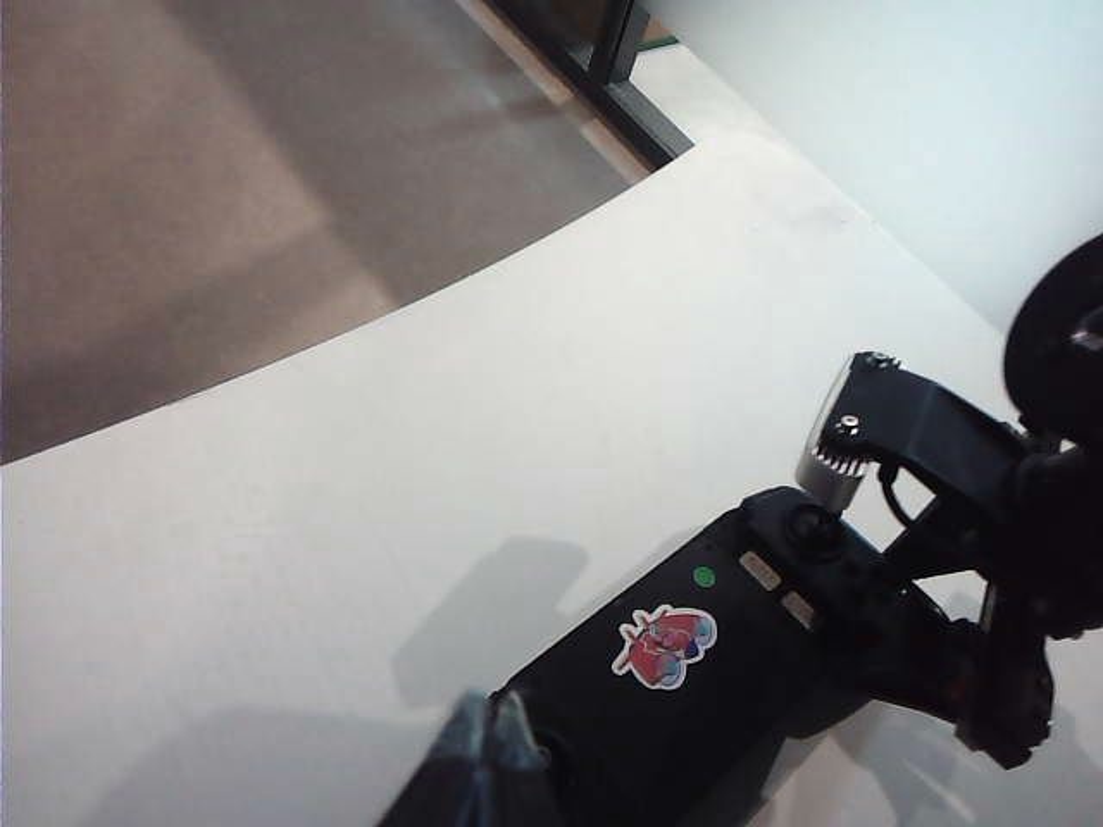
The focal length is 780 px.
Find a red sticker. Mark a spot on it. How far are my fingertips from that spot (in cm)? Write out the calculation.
Where the fingertips would meet: at (489, 729), depth ≈ 9.5 cm
Red sticker: at (667, 638), depth ≈ 33.5 cm
Forward = object depth - fingertip depth = 33.5 - 9.5 = 24.0 cm
Right of the fingertips ≈ 5.3 cm
Down from the fingertips ≈ 5.7 cm
Total distance = sqrt(forward^2 + right^2 + down^2) = sqrt(24.0^2 + 5.3^2 + 5.7^2) = 25.2 cm
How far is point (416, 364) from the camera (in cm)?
41.9
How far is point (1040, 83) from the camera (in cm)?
106.7
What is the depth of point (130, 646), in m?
0.312
